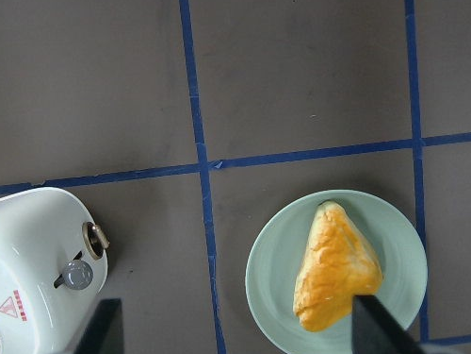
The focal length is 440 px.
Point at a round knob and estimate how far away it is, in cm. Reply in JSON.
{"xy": [78, 275], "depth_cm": 34.7}
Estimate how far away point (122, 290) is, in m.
0.500
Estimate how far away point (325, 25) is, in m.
0.466
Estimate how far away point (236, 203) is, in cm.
49.0
